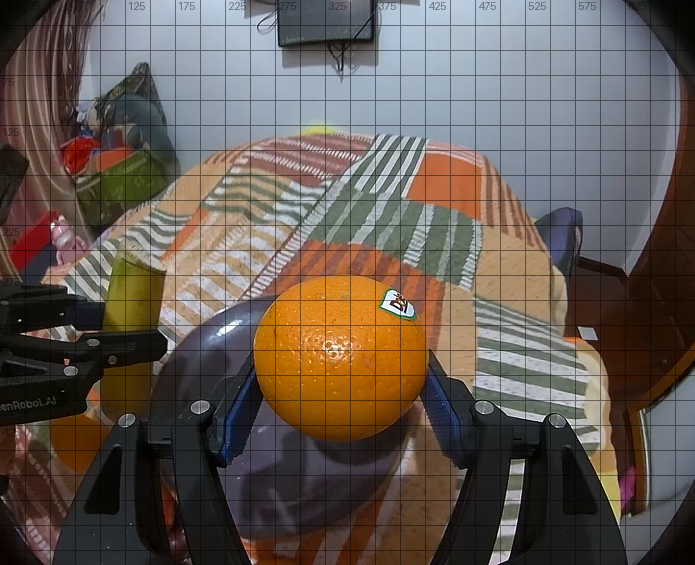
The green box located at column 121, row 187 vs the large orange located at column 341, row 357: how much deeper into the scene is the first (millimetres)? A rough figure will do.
891
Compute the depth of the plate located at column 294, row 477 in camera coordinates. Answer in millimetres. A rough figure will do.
134
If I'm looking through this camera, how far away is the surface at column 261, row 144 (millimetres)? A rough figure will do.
448
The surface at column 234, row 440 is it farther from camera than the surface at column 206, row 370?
no
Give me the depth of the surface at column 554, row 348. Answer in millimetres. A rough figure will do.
189
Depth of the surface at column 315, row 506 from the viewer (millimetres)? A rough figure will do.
114
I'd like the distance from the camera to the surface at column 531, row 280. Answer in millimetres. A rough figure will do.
284
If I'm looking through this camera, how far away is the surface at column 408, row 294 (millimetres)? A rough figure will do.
264
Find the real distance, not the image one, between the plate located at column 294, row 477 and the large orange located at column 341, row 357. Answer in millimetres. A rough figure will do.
114
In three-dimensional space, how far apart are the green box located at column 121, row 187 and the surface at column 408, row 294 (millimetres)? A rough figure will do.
1486
